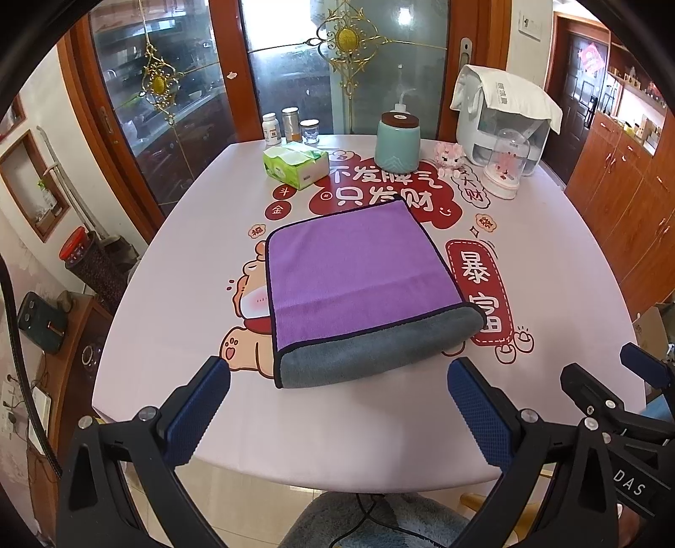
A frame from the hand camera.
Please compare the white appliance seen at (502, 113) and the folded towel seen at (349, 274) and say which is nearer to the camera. The folded towel
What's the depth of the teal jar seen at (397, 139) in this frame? 50.7 cm
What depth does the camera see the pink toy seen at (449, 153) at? 53.2 cm
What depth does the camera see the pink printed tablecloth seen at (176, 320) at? 38.1 cm
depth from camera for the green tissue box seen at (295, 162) 51.8 cm
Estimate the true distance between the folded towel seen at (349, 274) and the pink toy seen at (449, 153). 41.6 cm
